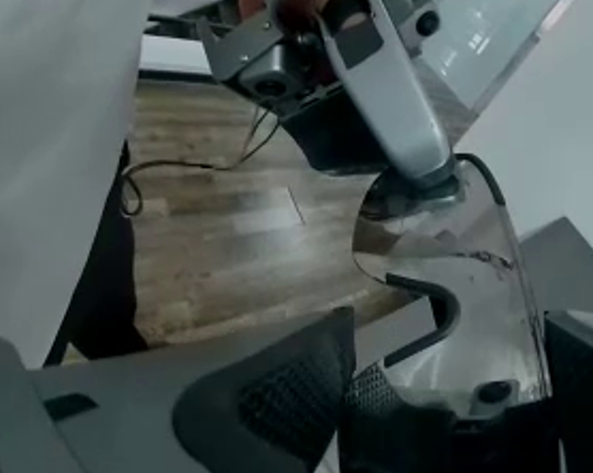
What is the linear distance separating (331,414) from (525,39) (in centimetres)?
305.3

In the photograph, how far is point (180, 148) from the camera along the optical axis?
140.2 centimetres

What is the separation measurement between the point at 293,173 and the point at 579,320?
1475mm

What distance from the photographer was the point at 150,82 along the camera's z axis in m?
1.563

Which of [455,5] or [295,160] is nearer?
[295,160]

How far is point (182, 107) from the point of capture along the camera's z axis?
152.9 centimetres

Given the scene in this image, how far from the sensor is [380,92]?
11.9cm

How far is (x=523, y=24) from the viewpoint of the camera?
6.069 ft

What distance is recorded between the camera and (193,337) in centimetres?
103.8

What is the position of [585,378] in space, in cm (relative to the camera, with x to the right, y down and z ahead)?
(5.9, 3.8, 5.4)

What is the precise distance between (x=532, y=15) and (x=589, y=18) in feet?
7.153

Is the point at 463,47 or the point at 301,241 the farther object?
the point at 463,47

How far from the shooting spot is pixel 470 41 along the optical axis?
236.6cm

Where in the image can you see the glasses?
(472, 329)

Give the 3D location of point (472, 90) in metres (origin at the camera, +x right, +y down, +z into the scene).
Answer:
(1.572, -1.353, 2.492)

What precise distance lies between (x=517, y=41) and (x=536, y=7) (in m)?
0.357

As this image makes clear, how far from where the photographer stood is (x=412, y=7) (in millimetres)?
157

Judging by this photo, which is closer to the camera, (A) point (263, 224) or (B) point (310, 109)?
(B) point (310, 109)
